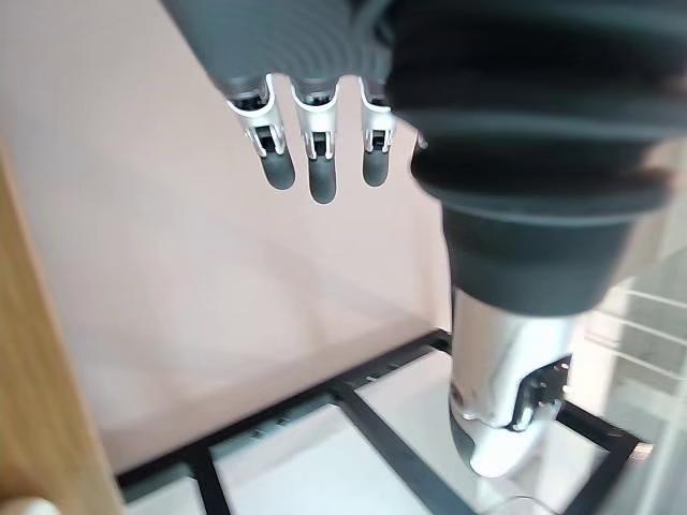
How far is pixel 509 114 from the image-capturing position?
1.58 inches

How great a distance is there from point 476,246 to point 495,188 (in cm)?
1.8

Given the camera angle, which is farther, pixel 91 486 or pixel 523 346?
pixel 91 486

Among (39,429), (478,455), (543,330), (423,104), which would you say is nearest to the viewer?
(423,104)

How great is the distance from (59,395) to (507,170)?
8.94 inches

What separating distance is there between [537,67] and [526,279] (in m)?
0.038

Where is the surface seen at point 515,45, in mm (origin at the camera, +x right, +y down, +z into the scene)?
(19, -25, 37)

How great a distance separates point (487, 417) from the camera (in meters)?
0.084

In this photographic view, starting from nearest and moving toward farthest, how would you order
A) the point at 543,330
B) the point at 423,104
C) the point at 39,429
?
1. the point at 423,104
2. the point at 543,330
3. the point at 39,429

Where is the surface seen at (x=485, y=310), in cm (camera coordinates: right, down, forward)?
(3.0, 1.0, 7.2)

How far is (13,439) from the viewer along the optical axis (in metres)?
0.159

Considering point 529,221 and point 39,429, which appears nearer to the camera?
point 529,221

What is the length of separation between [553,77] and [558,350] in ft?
0.190

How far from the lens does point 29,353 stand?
155 mm

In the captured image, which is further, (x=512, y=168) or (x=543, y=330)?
(x=543, y=330)

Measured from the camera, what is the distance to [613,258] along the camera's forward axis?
59 mm

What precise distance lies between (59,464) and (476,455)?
8.55 inches

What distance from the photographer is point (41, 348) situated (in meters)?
0.157

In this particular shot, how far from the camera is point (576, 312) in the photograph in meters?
0.067

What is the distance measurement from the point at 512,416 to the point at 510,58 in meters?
0.079

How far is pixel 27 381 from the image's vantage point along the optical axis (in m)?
0.156

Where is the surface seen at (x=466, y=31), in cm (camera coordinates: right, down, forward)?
(1.4, -2.8, 3.9)

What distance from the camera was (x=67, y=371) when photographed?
167mm
